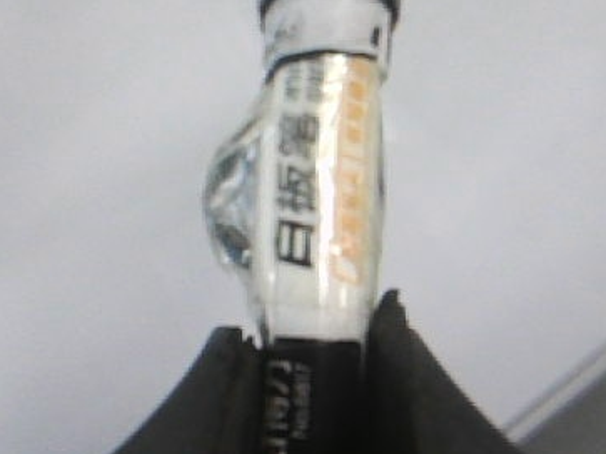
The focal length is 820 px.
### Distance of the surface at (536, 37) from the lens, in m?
0.316 m

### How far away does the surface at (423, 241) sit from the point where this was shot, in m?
0.336 m

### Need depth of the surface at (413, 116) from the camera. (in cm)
30.6 cm

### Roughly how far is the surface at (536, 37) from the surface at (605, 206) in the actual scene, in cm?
10.0 cm

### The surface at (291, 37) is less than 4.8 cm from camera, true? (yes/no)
no

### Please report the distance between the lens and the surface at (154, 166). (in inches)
10.5 in

